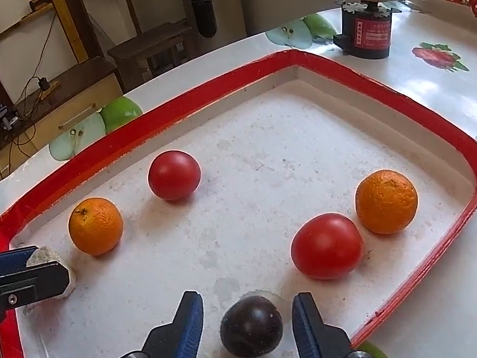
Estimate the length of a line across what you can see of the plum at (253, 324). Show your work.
Actual size ≈ 2.5 cm
Opposite edges: (220, 324), (283, 325)
Size in the image = √((283 − 220)² + (325 − 324)²) = 63 px
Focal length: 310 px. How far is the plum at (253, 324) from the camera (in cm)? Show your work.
Depth = focal length × actual size / size in the image = 310 × 2.5 / 63 = 12.3 cm
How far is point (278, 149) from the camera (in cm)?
21.5
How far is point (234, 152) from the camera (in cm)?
22.0
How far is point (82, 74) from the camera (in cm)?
149.3
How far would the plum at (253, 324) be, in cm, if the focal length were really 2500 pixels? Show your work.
Depth = focal length × actual size / size in the image = 2500 × 2.5 / 63 = 99.2 cm
